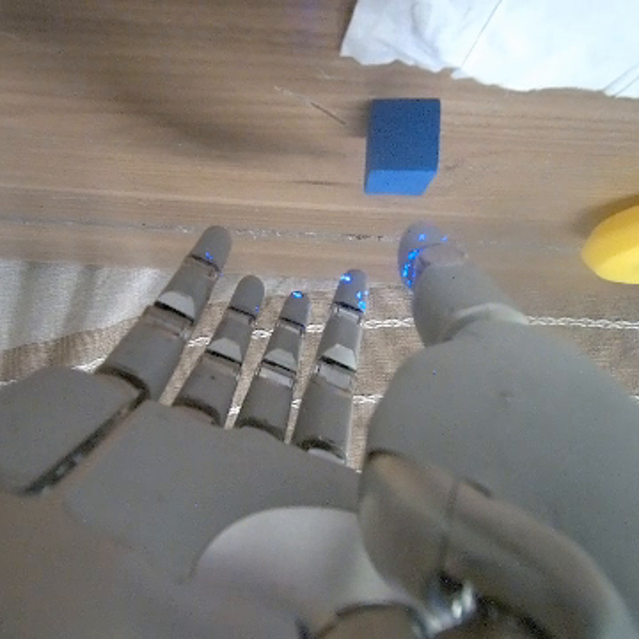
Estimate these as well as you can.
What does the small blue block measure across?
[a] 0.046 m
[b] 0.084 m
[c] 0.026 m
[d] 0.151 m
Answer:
c
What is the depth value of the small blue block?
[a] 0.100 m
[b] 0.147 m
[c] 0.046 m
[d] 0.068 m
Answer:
b
